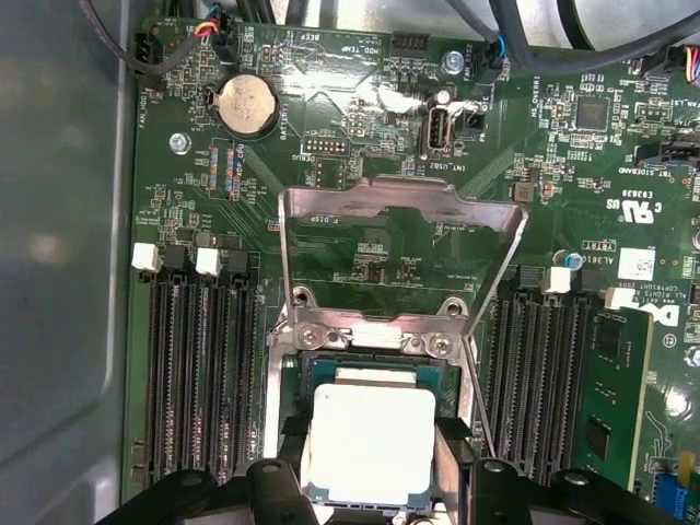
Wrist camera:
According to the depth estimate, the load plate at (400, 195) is 15.4 centimetres from the camera.
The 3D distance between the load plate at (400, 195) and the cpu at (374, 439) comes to 8.5 centimetres.
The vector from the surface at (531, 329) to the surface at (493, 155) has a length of 6.5 centimetres.
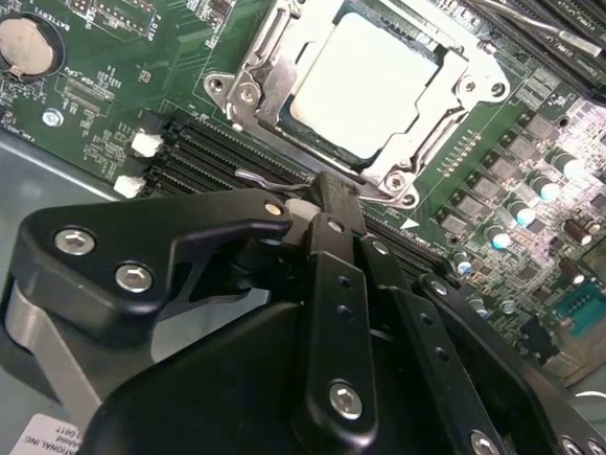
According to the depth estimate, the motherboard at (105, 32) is 15.3 centimetres from the camera.
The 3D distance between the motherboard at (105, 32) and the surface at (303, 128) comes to 8.3 centimetres.
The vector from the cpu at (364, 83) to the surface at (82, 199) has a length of 12.5 centimetres.
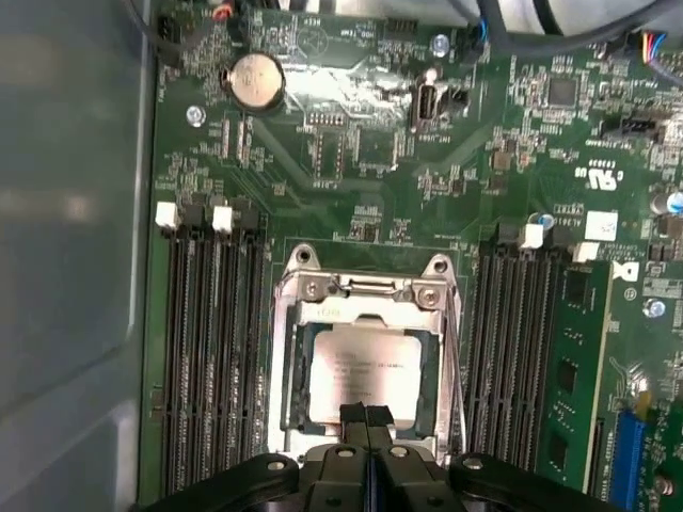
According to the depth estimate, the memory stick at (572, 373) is 15.8 centimetres from the camera.
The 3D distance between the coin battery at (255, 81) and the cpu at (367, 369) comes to 12.1 centimetres.
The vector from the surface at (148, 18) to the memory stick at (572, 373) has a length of 21.0 centimetres.
